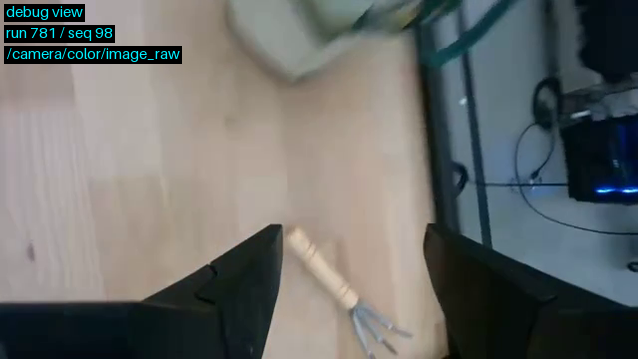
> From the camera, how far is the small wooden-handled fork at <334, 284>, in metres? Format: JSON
{"result_m": 0.290}
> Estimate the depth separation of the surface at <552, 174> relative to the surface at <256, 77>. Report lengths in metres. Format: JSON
{"result_m": 1.595}
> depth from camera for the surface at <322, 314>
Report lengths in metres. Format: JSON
{"result_m": 0.283}
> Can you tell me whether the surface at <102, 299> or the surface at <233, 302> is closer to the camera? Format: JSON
{"result": "surface at <233, 302>"}
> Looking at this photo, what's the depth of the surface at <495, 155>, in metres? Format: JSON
{"result_m": 1.663}
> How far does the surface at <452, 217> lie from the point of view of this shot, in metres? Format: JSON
{"result_m": 0.343}
